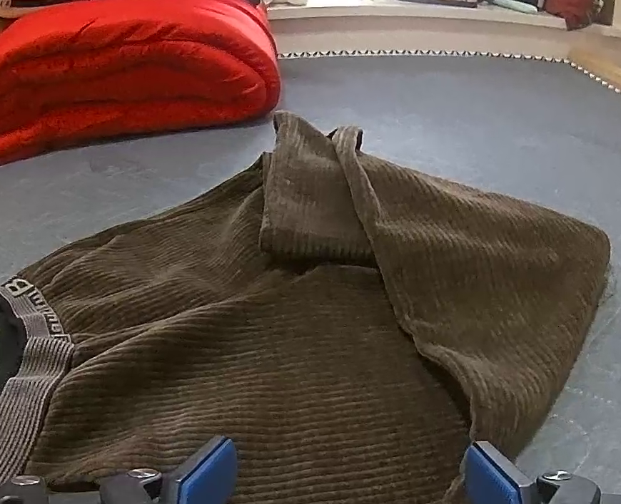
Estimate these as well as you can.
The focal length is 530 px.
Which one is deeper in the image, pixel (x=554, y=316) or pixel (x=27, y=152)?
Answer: pixel (x=27, y=152)
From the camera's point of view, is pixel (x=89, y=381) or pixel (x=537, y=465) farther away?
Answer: pixel (x=89, y=381)
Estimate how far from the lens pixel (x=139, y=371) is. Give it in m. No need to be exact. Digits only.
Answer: 0.36
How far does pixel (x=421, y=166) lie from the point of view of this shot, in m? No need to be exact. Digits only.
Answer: 0.71
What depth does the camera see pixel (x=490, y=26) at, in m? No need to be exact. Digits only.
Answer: 1.31
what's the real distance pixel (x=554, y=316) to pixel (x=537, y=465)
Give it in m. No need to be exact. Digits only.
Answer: 0.16
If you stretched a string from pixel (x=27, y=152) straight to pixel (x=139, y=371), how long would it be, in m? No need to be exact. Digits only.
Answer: 0.71
